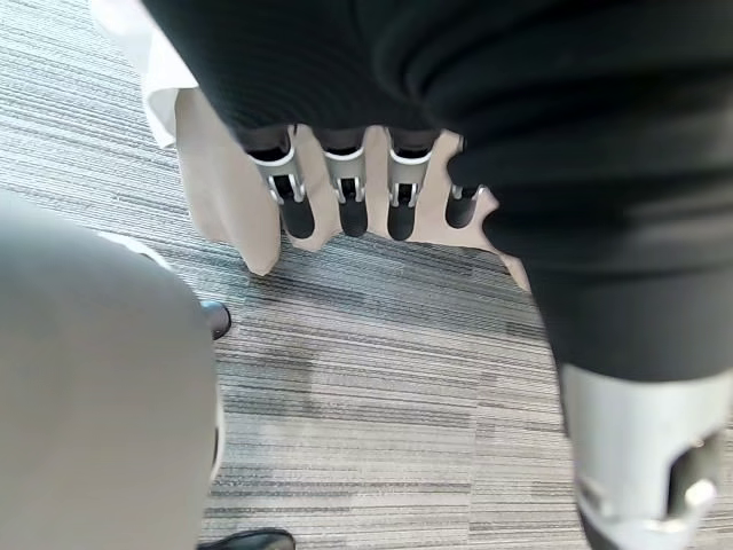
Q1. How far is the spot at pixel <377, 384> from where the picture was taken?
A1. 65.7cm

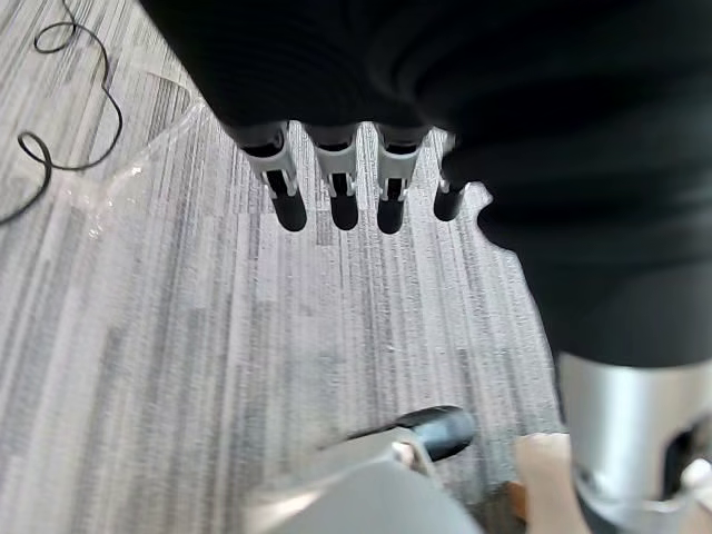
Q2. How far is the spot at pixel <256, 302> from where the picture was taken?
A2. 51.0cm

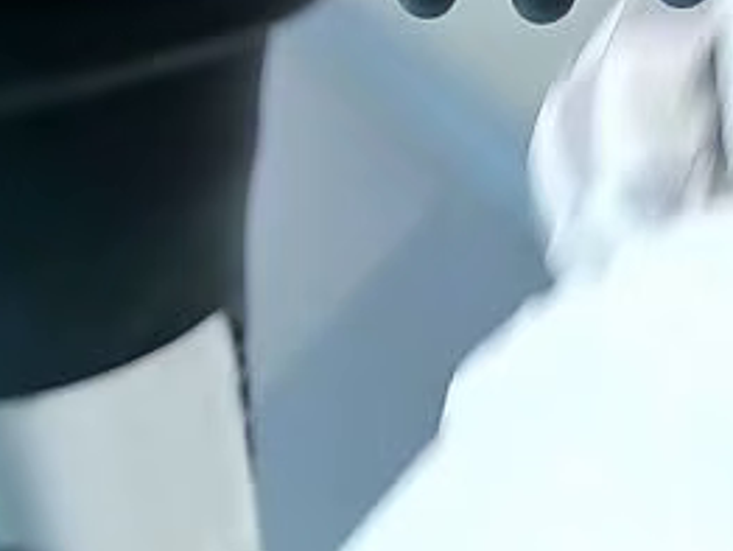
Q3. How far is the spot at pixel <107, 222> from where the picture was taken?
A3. 6.3cm

